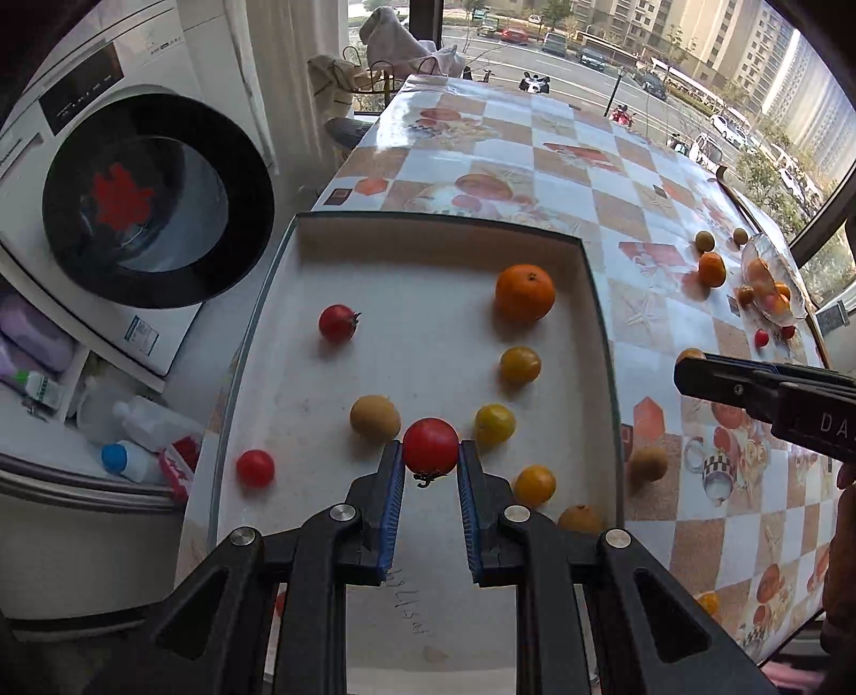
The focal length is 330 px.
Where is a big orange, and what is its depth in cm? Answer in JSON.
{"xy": [524, 288], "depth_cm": 19.0}
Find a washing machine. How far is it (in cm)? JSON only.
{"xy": [176, 221], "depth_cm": 55.2}
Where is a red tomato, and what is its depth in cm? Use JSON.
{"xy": [254, 464], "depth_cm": 15.2}
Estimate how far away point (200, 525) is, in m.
0.153
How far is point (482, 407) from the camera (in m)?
0.189
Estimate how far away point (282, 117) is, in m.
0.731
